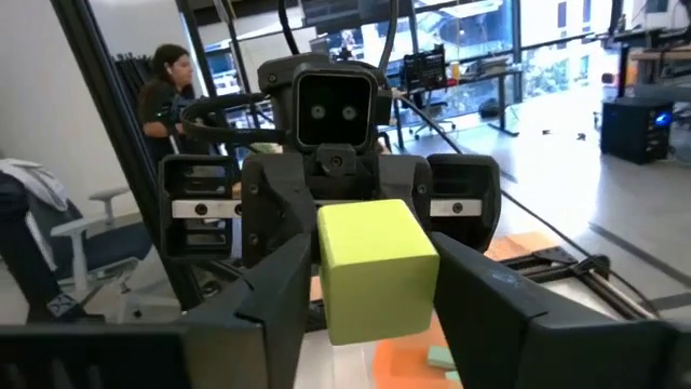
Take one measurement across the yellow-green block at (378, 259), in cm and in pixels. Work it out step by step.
Real size ~ 3.9 cm
Edges: (373, 201), (386, 337)
Size in pixels = sqrt((386 - 373)**2 + (337 - 201)**2) = 137 px
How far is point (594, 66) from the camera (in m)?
4.250
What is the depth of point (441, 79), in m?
4.307
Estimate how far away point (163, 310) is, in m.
2.194
